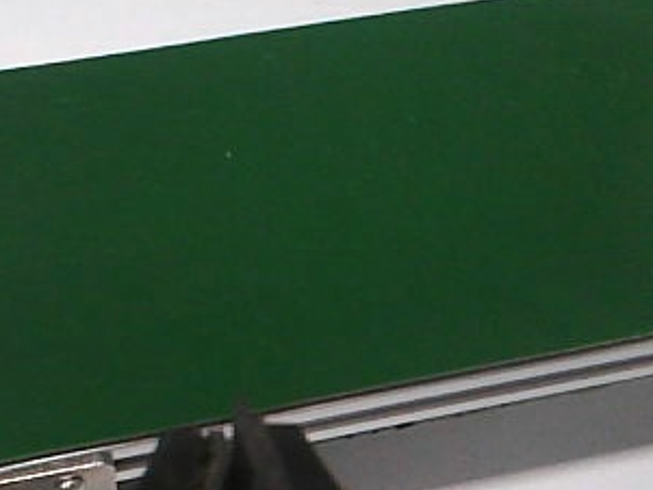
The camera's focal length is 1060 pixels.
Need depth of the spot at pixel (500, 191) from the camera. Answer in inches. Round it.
Maybe 13 in.
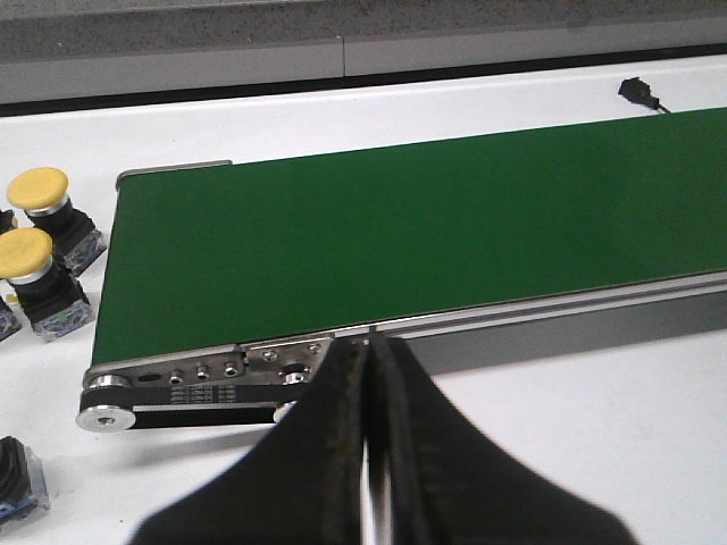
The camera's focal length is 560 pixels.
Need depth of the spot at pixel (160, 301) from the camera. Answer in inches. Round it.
Maybe 13 in.
